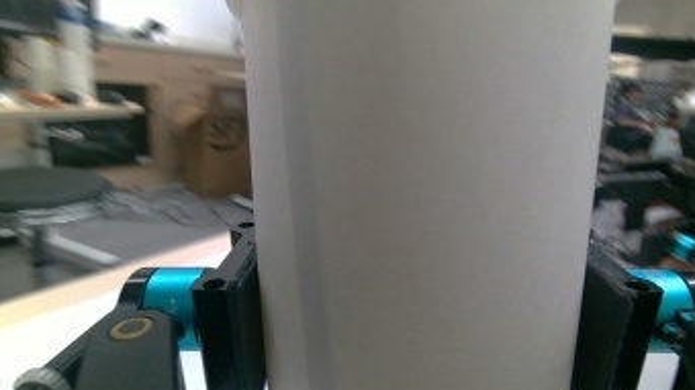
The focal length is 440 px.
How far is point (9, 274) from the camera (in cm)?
158.3
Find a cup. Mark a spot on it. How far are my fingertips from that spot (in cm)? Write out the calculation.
Where the fingertips would meet: pixel (406, 265), depth ~ 11.2 cm
Cup: pixel (424, 231), depth ~ 6.4 cm
Ahead = object depth - fingertip depth = 6.4 - 11.2 = -4.8 cm
Right of the fingertips ~ -0.2 cm
Down from the fingertips ~ -0.8 cm
Total distance = sqrt(ahead**2 + right**2 + down**2) = sqrt((-4.8)**2 + (-0.2)**2 + (-0.8)**2) = 4.9 cm
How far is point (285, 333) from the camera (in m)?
0.077
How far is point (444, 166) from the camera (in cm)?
6.2
